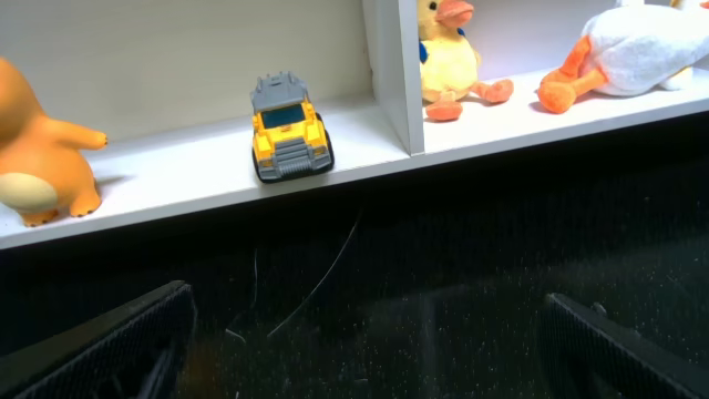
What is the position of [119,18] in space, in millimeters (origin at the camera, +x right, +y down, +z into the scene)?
(-254, -203, 397)

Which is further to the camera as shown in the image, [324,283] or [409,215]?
[409,215]

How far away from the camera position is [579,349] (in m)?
0.079

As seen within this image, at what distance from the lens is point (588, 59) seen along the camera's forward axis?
31.4 centimetres

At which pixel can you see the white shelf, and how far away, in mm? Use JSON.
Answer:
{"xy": [199, 182], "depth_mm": 321}

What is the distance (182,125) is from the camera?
0.463 m

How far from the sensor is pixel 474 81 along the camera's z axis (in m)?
0.350

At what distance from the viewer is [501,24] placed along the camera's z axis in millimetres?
391

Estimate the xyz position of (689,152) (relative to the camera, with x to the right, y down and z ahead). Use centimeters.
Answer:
(38.3, -5.4, 39.8)

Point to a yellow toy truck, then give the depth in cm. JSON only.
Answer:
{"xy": [289, 126], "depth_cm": 27.6}

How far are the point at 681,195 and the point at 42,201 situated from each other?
567mm

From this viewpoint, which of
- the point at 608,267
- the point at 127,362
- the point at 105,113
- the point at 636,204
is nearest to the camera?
the point at 127,362

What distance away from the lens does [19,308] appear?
0.366 metres

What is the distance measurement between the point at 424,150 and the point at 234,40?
10.76 inches

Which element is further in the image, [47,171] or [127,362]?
[47,171]

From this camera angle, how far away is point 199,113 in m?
0.459

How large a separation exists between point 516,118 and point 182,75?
0.378m

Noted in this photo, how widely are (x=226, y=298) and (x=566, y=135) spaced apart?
12.95 inches

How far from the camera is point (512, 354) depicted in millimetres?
241
